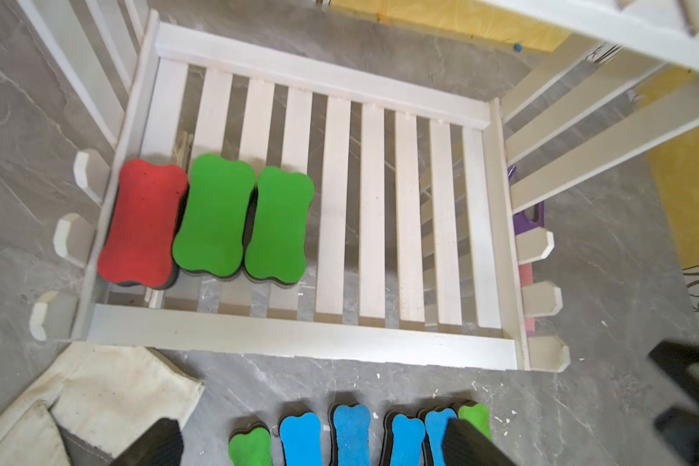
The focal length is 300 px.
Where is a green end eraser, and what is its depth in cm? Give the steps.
Location: (285, 191)
Endpoints: (272, 279), (290, 173)
Size in pixels = sqrt((290 - 272)^2 + (279 - 173)^2) = 108 px
Real size ≈ 6.8 cm
Distance from the camera = focal length * real size / size in pixels = 300 * 6.8 / 108 = 18.9 cm
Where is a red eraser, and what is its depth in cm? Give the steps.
Location: (152, 188)
Endpoints: (134, 282), (154, 165)
Size in pixels = sqrt((154 - 134)^2 + (282 - 165)^2) = 119 px
Real size ≈ 6.6 cm
Distance from the camera = focal length * real size / size in pixels = 300 * 6.6 / 119 = 16.6 cm
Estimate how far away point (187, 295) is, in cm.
18.6
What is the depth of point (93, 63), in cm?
14.6
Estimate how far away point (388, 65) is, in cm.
44.5
